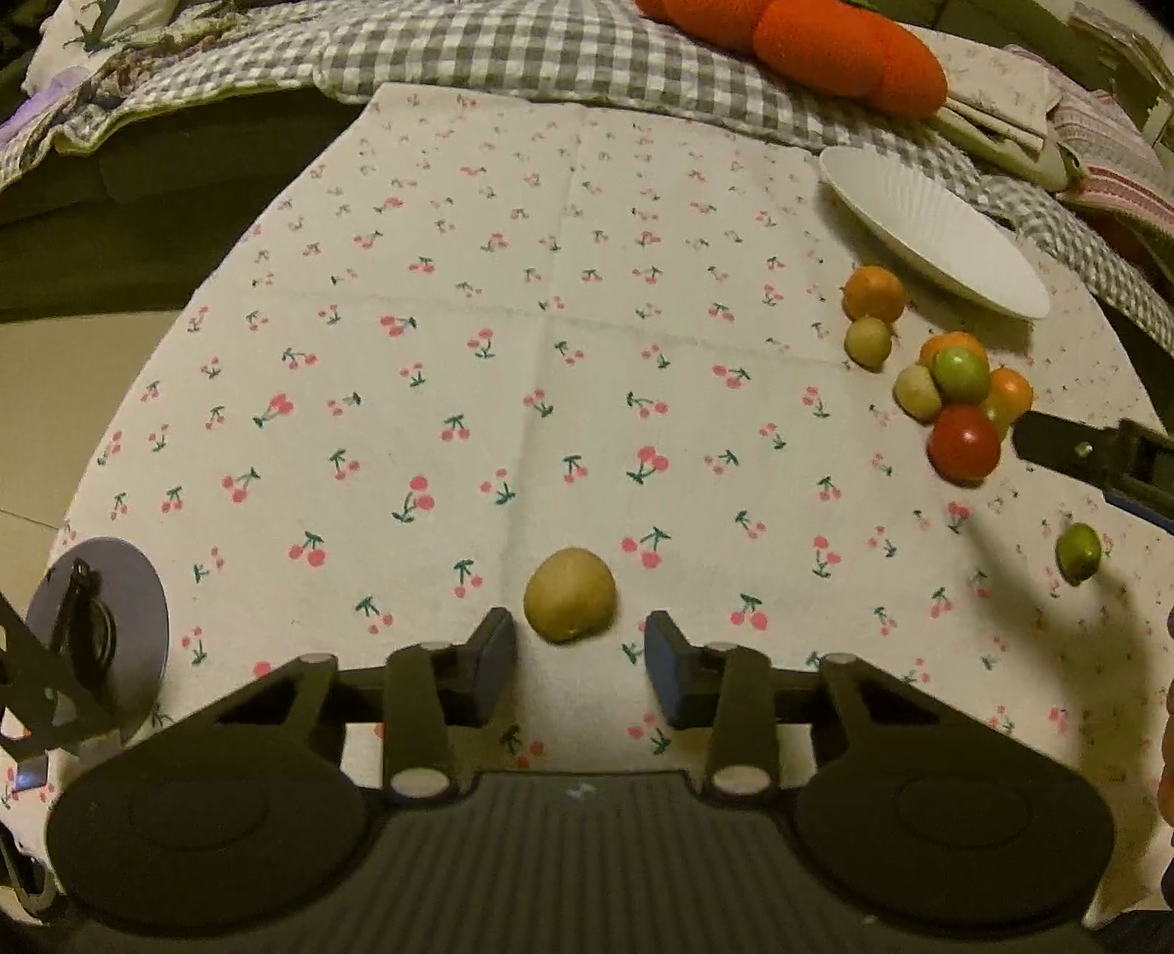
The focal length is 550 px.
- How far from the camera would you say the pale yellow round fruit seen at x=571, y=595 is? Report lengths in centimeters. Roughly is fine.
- around 16 centimeters
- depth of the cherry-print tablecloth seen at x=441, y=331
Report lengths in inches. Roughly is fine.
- around 9 inches
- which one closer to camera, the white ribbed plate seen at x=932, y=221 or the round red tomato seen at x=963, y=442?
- the round red tomato
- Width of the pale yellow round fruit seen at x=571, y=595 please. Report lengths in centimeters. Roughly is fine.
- around 3 centimeters
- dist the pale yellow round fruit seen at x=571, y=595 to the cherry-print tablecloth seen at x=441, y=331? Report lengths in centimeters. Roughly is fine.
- around 14 centimeters
